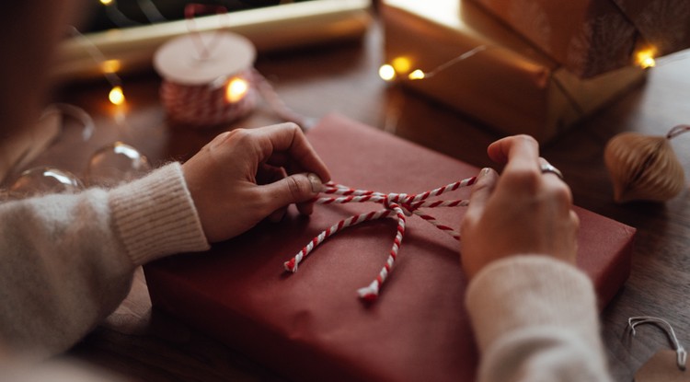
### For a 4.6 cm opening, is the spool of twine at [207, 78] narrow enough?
No.

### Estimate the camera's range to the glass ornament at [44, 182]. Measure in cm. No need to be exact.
Around 76 cm.

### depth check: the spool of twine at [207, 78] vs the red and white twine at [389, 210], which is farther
The spool of twine.

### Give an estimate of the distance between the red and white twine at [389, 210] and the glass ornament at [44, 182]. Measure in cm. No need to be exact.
Around 26 cm.

